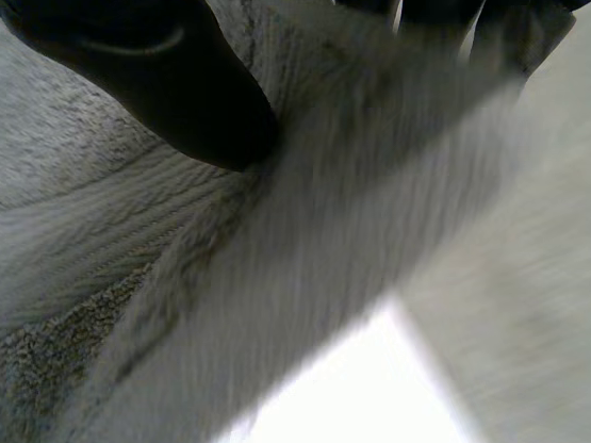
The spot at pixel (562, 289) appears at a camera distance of 50.0 cm.
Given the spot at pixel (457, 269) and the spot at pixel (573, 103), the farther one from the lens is the spot at pixel (457, 269).
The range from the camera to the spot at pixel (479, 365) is 56.4 cm.
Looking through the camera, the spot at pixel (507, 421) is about 54.9 cm away.
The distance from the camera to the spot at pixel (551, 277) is 50.6 cm.
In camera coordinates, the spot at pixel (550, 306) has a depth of 50.9 cm.
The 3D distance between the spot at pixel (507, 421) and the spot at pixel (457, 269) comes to 21.2 cm.
